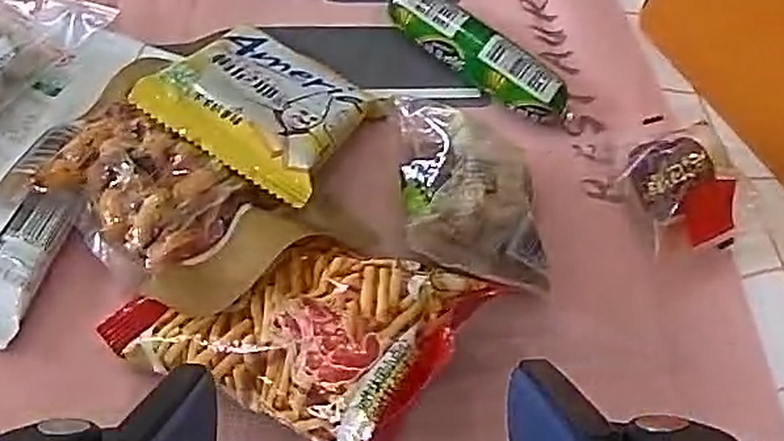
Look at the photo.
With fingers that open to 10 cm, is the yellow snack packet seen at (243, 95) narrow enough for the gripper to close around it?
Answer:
Yes.
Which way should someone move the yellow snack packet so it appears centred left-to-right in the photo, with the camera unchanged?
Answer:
Right.
